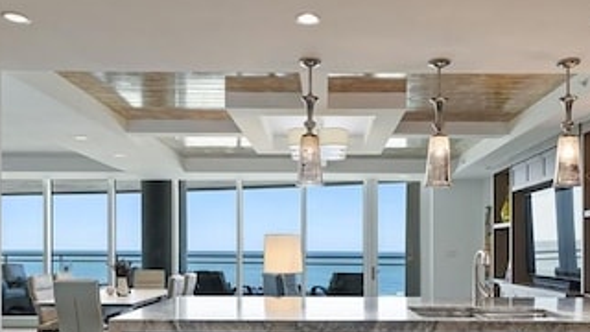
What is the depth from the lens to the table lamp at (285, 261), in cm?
424.6
